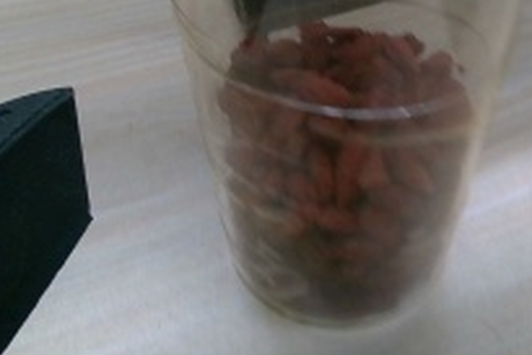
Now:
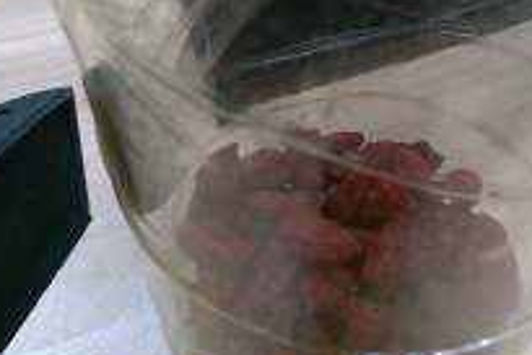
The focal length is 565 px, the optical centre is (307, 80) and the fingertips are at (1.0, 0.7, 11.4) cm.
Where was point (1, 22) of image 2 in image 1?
out of view
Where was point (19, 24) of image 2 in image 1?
out of view
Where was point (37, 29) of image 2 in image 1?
out of view
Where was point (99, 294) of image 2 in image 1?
[153, 169]
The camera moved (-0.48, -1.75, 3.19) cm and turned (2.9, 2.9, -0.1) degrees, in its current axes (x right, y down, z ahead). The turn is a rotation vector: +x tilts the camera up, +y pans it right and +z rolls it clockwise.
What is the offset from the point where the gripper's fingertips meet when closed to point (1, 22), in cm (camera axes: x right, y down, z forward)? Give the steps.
Match in image 1: out of view, so can't triangulate
Depth ~ 24.2 cm
Right of the camera = (x - centre x) * depth / focal length = (1 - 307) * 24.2 / 565 = -13.1 cm
Down from the camera = (y - centre y) * depth / focal length = (22 - 80) * 24.2 / 565 = -2.5 cm
Offset = (right, down, depth) - fingertips = (-13.1, -2.5, 24.2) - (1.0, 0.7, 11.4) = (-14.1, -3.2, 12.8) cm
Between the fingers? no
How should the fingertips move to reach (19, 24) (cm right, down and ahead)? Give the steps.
Match in image 1: out of view, so can't triangulate
Depth ~ 24.1 cm
Right of the camera = (x - centre x) * depth / focal length = (19 - 307) * 24.1 / 565 = -12.3 cm
Down from the camera = (y - centre y) * depth / focal length = (24 - 80) * 24.1 / 565 = -2.4 cm
Offset = (right, down, depth) - fingertips = (-12.3, -2.4, 24.1) - (1.0, 0.7, 11.4) = (-13.3, -3.1, 12.7) cm
Between the fingers? no
